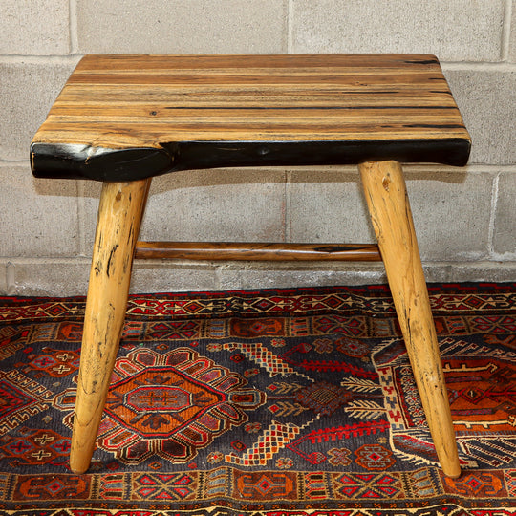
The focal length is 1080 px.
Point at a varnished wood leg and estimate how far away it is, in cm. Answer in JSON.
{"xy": [411, 299], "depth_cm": 157.0}
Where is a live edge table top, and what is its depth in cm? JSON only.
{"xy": [248, 116], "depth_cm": 151.3}
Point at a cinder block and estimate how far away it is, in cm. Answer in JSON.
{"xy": [207, 207], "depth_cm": 214.2}
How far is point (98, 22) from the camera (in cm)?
199.4
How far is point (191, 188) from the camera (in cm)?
212.2
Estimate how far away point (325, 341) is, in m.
1.990
